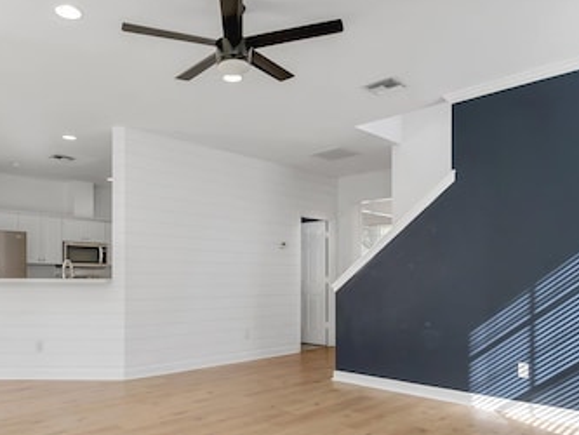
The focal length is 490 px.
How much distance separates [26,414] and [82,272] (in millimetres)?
4008

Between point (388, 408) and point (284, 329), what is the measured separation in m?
3.09

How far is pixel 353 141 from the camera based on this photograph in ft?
20.3

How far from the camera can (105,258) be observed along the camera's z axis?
800 cm

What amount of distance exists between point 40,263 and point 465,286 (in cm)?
628

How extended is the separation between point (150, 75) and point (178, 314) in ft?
9.34

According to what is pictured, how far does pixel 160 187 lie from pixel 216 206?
2.79 ft

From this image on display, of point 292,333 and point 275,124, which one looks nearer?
point 275,124

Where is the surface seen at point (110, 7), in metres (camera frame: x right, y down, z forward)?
(-1.13, -1.29, 3.17)

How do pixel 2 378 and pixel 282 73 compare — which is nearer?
pixel 282 73

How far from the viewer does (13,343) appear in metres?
5.17

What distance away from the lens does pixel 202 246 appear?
6.13 metres

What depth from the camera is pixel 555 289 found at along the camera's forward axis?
406 centimetres

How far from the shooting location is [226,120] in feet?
17.5

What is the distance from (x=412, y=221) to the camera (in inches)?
196

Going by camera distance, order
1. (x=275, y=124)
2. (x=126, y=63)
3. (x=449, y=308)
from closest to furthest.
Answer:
(x=126, y=63) < (x=449, y=308) < (x=275, y=124)

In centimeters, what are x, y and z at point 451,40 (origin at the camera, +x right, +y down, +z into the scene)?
(114, -124, 378)

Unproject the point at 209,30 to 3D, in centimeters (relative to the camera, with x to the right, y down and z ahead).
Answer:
(-56, -125, 347)

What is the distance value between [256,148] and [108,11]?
11.0ft

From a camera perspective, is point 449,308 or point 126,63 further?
point 449,308

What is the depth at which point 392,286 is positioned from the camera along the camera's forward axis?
5055 mm

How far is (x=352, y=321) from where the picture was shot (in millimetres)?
5337

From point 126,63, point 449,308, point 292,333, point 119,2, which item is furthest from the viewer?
point 292,333
